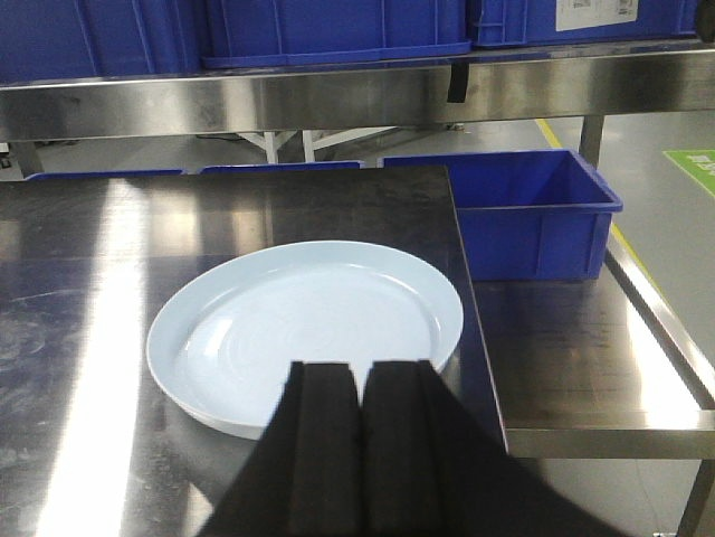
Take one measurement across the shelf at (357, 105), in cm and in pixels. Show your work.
Physical size ~ 5.6 cm
Edges: (356, 70), (359, 126)
Size in the image = sqrt((359 - 356)**2 + (126 - 70)**2) = 56 px
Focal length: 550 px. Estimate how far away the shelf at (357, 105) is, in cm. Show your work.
Distance = focal length * physical size / size in the image = 550 * 5.6 / 56 = 55.0 cm
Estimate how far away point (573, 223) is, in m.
0.915
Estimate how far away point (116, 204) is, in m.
0.561
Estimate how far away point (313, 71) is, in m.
0.586
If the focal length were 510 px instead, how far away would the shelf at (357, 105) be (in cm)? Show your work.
Distance = focal length * physical size / size in the image = 510 * 5.6 / 56 = 51.0 cm
